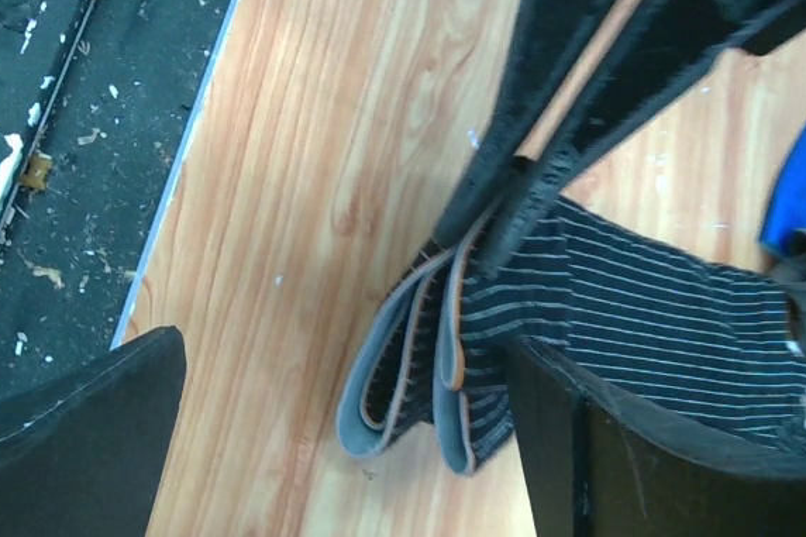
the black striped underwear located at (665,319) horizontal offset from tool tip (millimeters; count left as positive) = -137
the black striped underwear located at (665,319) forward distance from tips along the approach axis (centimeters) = 7
